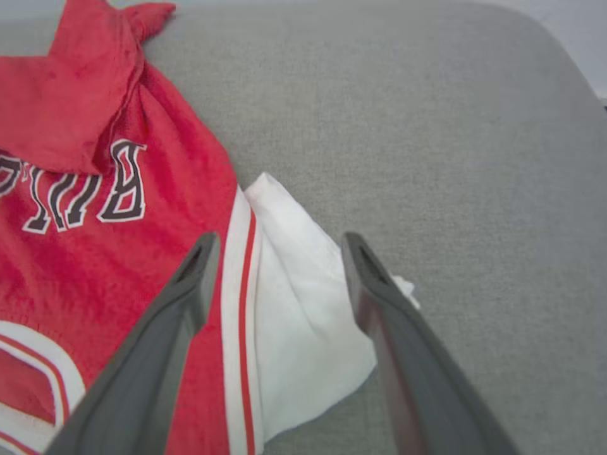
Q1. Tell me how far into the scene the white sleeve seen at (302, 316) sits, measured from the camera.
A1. 16.4 centimetres.

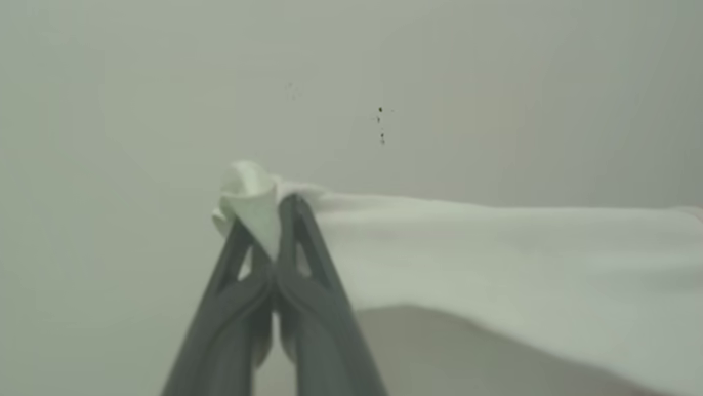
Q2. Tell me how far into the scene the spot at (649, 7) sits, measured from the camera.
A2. 52.7 centimetres.

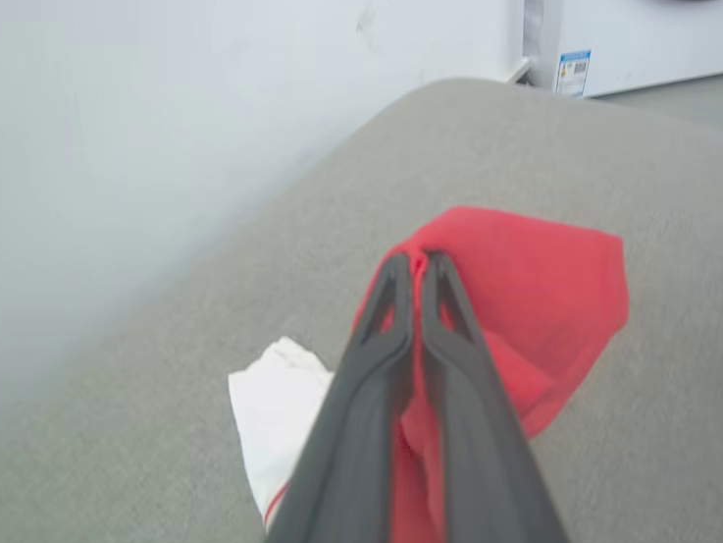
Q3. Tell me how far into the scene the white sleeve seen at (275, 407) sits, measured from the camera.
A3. 29.0 centimetres.

